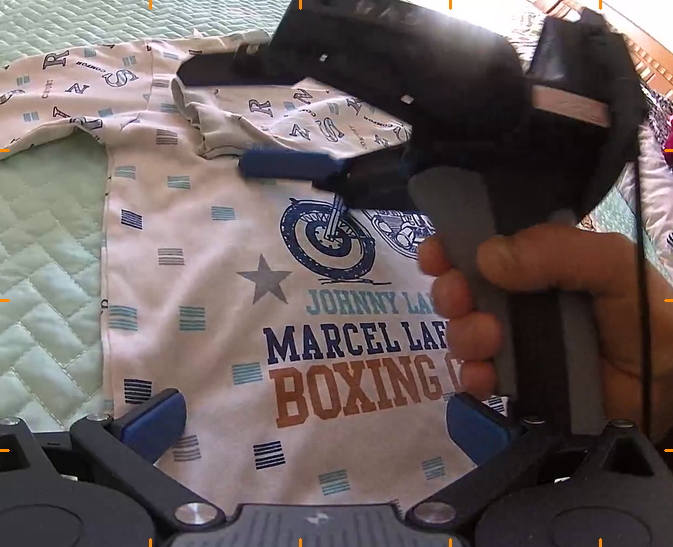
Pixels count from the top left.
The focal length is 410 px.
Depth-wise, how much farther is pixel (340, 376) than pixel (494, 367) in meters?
0.045 meters.

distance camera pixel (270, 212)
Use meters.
0.217 meters.

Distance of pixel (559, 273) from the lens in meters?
0.112 meters.

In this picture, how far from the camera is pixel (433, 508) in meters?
0.059 meters.

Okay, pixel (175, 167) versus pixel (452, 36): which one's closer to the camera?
Pixel (452, 36).

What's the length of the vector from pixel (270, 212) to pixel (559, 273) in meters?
0.152 meters.

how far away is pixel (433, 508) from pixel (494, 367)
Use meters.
0.082 meters.

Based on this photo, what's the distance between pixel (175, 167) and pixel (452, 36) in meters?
0.165 meters.

